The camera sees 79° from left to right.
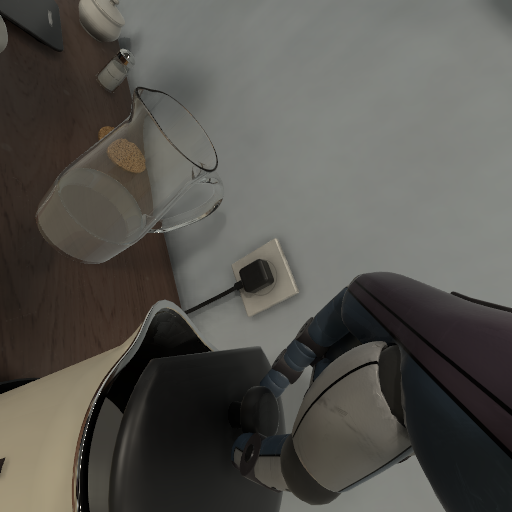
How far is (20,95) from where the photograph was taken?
449mm

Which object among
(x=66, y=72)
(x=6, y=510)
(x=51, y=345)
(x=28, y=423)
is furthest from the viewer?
(x=66, y=72)

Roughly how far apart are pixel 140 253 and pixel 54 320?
0.574 feet

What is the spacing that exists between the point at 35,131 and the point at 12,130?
3.3cm

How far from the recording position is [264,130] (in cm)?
48.3

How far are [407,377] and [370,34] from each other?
1.611 feet

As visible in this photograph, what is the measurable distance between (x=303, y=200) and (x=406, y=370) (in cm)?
37.5

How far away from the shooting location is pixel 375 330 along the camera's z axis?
83 mm

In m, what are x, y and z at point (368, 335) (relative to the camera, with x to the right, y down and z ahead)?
(0.032, 0.023, 0.087)

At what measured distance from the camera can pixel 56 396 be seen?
14.9cm

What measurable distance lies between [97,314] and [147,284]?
0.326 ft

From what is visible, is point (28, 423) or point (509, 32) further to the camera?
point (509, 32)

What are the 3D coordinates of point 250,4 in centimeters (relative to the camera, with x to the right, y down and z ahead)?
(-1.0, -44.9, 55.1)

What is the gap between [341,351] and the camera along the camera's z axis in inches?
5.19

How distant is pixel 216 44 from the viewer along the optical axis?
583 mm

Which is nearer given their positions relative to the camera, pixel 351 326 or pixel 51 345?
pixel 351 326

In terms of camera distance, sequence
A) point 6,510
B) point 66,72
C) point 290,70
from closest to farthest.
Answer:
1. point 6,510
2. point 290,70
3. point 66,72

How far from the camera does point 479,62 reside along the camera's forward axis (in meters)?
0.34

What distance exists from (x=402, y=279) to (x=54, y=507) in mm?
146

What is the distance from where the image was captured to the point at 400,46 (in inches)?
15.25

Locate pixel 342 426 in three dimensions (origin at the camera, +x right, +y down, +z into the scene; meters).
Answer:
(0.020, 0.039, 0.071)

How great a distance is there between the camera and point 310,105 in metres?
0.45

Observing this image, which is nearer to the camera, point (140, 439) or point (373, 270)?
point (140, 439)
